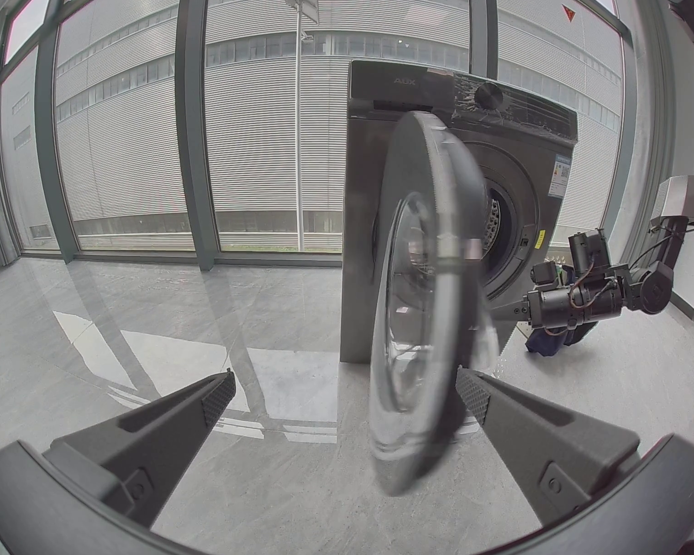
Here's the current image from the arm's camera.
Operator: I'd like to know the distance between pixel (x=197, y=324) and pixel (x=221, y=140). (in centimeters) Number only.
Robot: 94.6
Operator: Pixel (x=190, y=261) is it farther from camera than pixel (x=248, y=428)?
Robot: Yep.
Operator: What's the camera depth reading for pixel (x=221, y=140) (centimeters)? Number only.
Robot: 104.5
